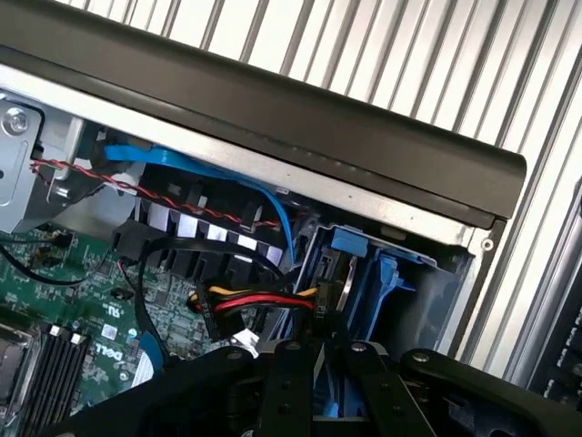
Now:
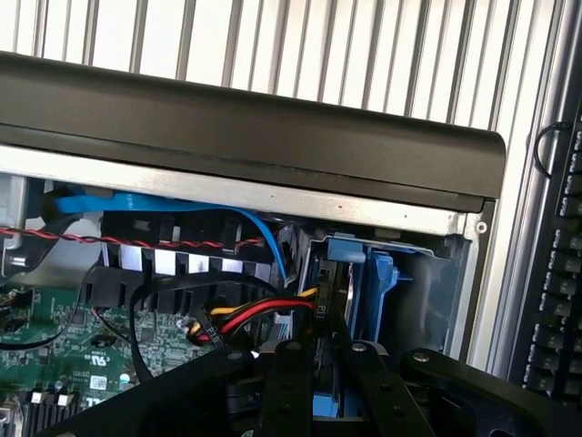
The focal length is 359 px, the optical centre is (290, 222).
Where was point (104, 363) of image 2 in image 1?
[118, 315]
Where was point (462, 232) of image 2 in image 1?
[467, 246]
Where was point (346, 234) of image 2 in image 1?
[354, 228]
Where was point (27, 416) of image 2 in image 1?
[44, 346]
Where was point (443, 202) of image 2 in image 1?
[452, 212]
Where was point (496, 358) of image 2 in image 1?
hidden
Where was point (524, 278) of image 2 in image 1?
[546, 328]
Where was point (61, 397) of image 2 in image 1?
[75, 335]
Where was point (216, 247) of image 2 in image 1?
[235, 221]
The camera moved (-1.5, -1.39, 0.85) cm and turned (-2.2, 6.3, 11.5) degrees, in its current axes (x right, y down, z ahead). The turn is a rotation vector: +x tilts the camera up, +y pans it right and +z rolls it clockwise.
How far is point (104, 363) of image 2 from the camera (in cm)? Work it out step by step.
Match in image 1: (118, 315)
Lens distortion: small
With the camera's turn undone = (118, 315) rotated by (2.2, -6.3, -11.5) degrees = (91, 343)
Disparity in y = 343 - 363 = -20 px
Pixels from centre = 343 - 222 = 121 px
Depth = (focal length · move down - pixels from centre · move ahead) / disparity = (359 · (-1.39) - 121 · 0.85) / (-20) = (-499.01 - 102.85) / (-20) = -601.86 / (-20) = 30.1 cm
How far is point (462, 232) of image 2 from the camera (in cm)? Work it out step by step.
Match in image 1: (467, 246)
Lens distortion: small
With the camera's turn undone = (467, 246) rotated by (2.2, -6.3, -11.5) degrees = (420, 201)
Disparity in x = 420 - 462 = -42 px
Pixels from centre = 420 - 290 = 130 px
Depth = (focal length · move right - pixels from centre · move ahead) / disparity = (359 · (-1.5) - 130 · 0.85) / (-42) = (-538.5 - 110.5) / (-42) = -649 / (-42) = 15.5 cm
